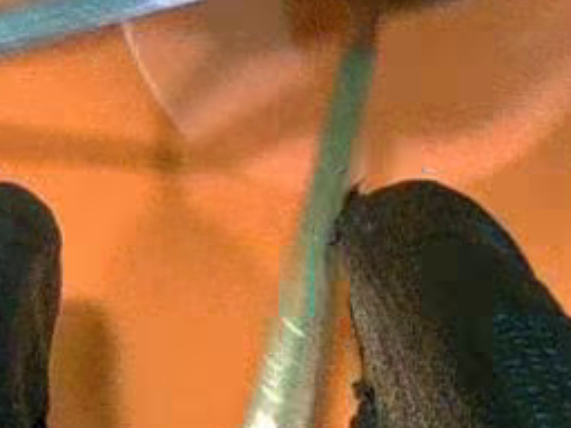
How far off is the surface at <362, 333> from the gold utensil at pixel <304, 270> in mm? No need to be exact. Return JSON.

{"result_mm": 21}

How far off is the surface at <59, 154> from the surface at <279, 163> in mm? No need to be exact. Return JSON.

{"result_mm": 38}

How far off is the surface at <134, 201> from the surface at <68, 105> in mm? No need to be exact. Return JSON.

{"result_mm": 22}

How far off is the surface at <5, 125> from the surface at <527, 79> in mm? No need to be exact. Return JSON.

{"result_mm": 84}

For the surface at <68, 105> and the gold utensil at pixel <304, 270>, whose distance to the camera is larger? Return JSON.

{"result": "surface at <68, 105>"}

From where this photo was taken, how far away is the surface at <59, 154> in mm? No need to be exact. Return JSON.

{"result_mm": 139}

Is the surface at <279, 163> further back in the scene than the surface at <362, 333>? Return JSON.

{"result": true}

